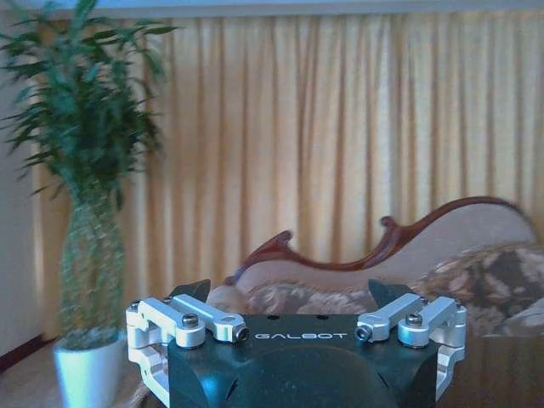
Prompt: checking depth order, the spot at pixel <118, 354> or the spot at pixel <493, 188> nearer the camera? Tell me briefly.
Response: The spot at pixel <118, 354>, by the look of it.

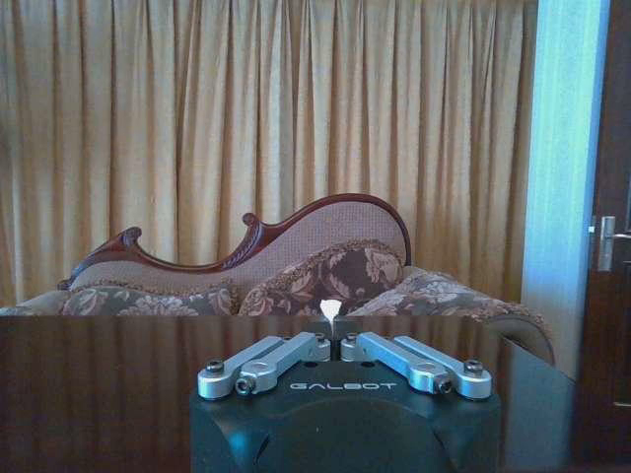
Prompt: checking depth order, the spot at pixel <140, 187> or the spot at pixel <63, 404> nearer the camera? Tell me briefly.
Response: The spot at pixel <63, 404>, by the look of it.

